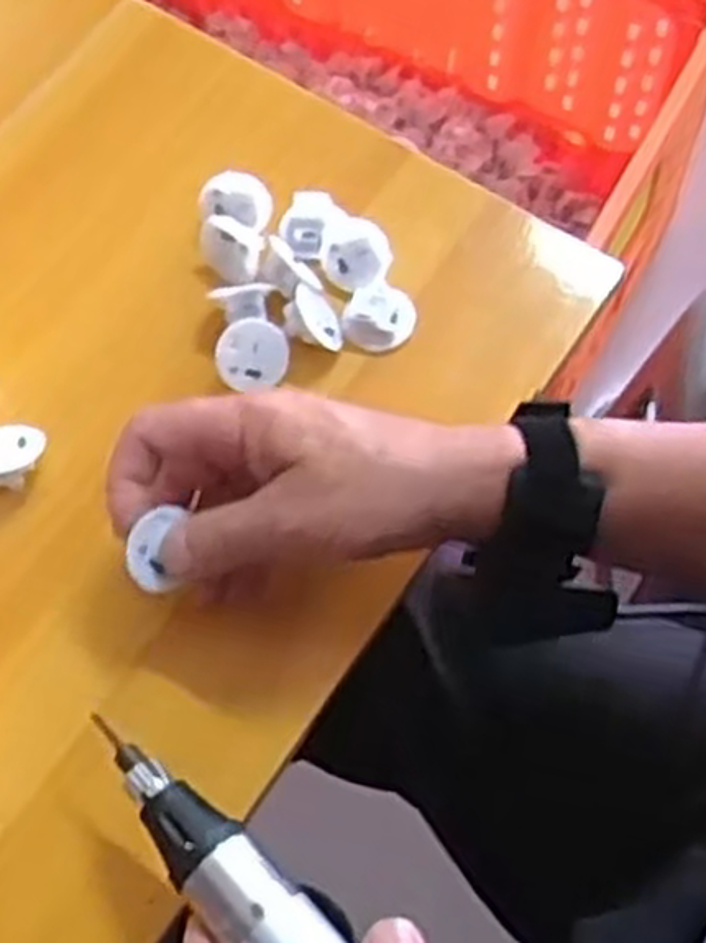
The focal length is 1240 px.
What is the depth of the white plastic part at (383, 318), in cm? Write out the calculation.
Opposite edges: (340, 317), (417, 317)
Real size: about 3.5 cm
Size in pixels = 417 - 340 = 77 px
Depth = focal length * real size / size in pixels = 1240 * 3.5 / 77 = 56.4 cm
